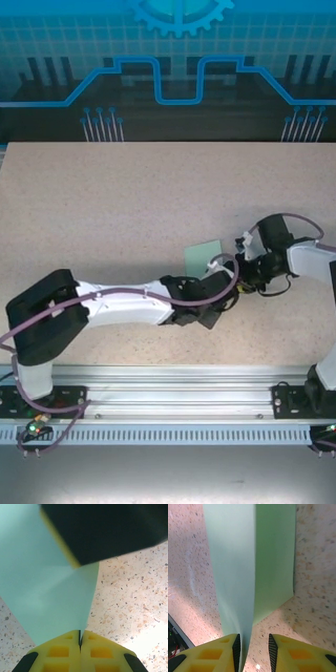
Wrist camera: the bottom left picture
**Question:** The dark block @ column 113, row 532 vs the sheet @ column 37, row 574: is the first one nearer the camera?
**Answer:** Yes.

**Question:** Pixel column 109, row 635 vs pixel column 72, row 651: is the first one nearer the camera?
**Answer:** No.

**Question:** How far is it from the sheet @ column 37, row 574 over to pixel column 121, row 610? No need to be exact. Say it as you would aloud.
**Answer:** Nine centimetres.

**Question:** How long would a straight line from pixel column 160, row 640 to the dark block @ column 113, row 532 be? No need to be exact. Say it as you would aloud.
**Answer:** Twelve centimetres.

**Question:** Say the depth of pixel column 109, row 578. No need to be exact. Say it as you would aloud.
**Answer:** Thirteen centimetres.

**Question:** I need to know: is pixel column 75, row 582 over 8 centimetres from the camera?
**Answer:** Yes.

